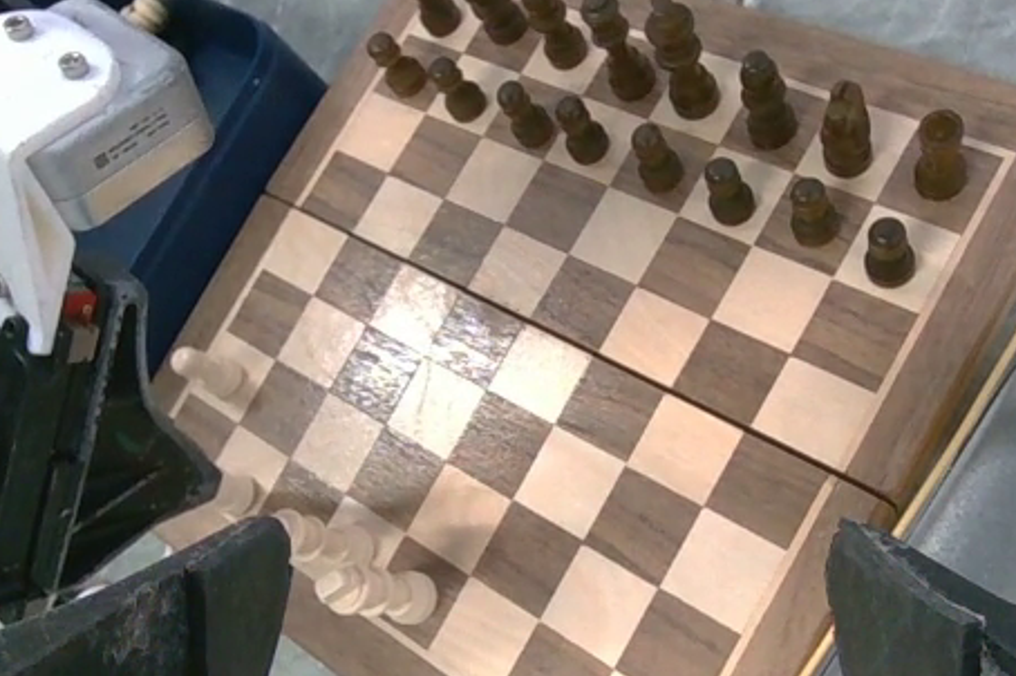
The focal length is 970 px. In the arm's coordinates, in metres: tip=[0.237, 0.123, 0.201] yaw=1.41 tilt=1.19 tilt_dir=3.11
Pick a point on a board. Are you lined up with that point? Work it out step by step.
Board: pixel (598, 390)
Going straight down, the gripper lands at: (749, 638)
Error right in the picture ≈ -0.047 m
Error up in the picture ≈ 0.087 m
Picture right, in the arm's axes = (cos(yaw), sin(yaw)) = (cos(1.41), sin(1.41)) = (0.160, 0.987)
Picture up, in the arm's axes = (-sin(yaw), cos(yaw)) = (-0.987, 0.160)
Move = error right × picture right + error up × picture up = -0.047 × (0.160, 0.987) + 0.087 × (-0.987, 0.160) = (-0.093, -0.032) m
Target = tip + move = (0.237, 0.123) + (-0.093, -0.032) = (0.144, 0.091) m
Distance to move = √((-0.093)² + (-0.032)²) = 0.098 m
Lined up (within 0.02 m)? 0.098 ≥ 0.02, so no
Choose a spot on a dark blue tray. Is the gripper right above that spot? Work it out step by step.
Dark blue tray: pixel (168, 233)
Going straight down, the gripper lands at: (749, 638)
Error right in the picture ≈ -0.220 m
Error up in the picture ≈ 0.163 m
Picture right, in the arm's axes = (cos(yaw), sin(yaw)) = (cos(1.41), sin(1.41)) = (0.160, 0.987)
Picture up, in the arm's axes = (-sin(yaw), cos(yaw)) = (-0.987, 0.160)
Move = error right × picture right + error up × picture up = -0.220 × (0.160, 0.987) + 0.163 × (-0.987, 0.160) = (-0.196, -0.191) m
Target = tip + move = (0.237, 0.123) + (-0.196, -0.191) = (0.041, -0.068) m
Distance to move = √((-0.196)² + (-0.191)²) = 0.274 m
Lined up (within 0.02 m)? 0.274 ≥ 0.02, so no
